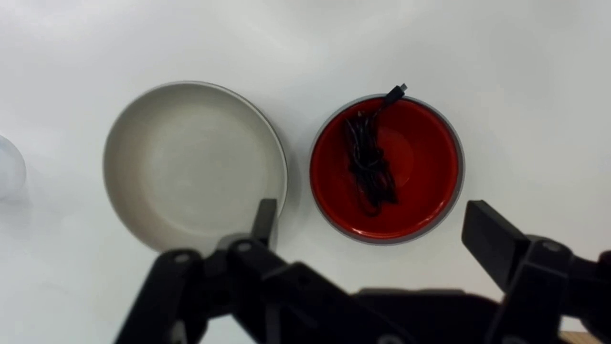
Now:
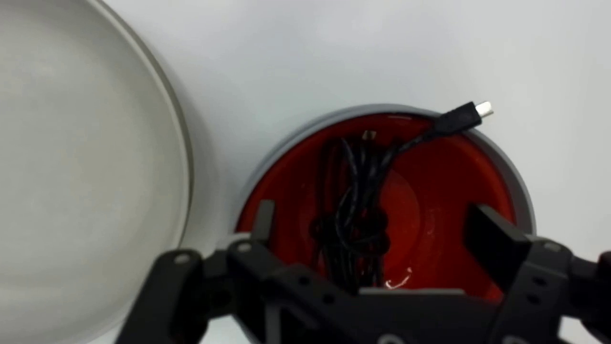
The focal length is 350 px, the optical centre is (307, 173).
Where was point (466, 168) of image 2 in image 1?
[415, 114]
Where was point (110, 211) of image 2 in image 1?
[249, 184]
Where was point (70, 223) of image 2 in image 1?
[232, 194]
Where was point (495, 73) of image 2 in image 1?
[434, 54]
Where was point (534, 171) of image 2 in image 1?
[481, 103]
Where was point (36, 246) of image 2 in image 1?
[220, 209]
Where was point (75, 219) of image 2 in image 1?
[234, 191]
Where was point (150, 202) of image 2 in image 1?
[266, 174]
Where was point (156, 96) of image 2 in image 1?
[259, 122]
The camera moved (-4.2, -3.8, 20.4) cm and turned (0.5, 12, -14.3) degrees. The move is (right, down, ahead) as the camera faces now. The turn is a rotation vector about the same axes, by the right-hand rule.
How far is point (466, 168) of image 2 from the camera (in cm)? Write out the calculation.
Match in image 1: (415, 114)
Lens distortion: small
Without the rotation = (415, 114) rotated by (-0.5, -12, 14.3) degrees = (349, 138)
Disparity in x = 349 - 466 = -117 px
Pixels from centre = 349 - 307 = 42 px
Depth = (focal length * move right - pixels from centre * move ahead) / disparity = (350 * (-4.2) - 42 * 20.4) / (-117) = (-1470 - 856.8) / (-117) = -2326.8 / (-117) = 19.9 cm
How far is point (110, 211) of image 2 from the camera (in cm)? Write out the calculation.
Match in image 1: (249, 184)
Lens distortion: small
Without the rotation = (249, 184) rotated by (-0.5, -12, 14.3) degrees = (169, 163)
Disparity in x = 169 - 110 = 59 px
Pixels from centre = 169 - 307 = -138 px
Depth = (focal length * move right - pixels from centre * move ahead) / disparity = (350 * (-4.2) - (-138) * 20.4) / 59 = (-1470 - (-2815.2)) / 59 = 1345.2 / 59 = 22.8 cm
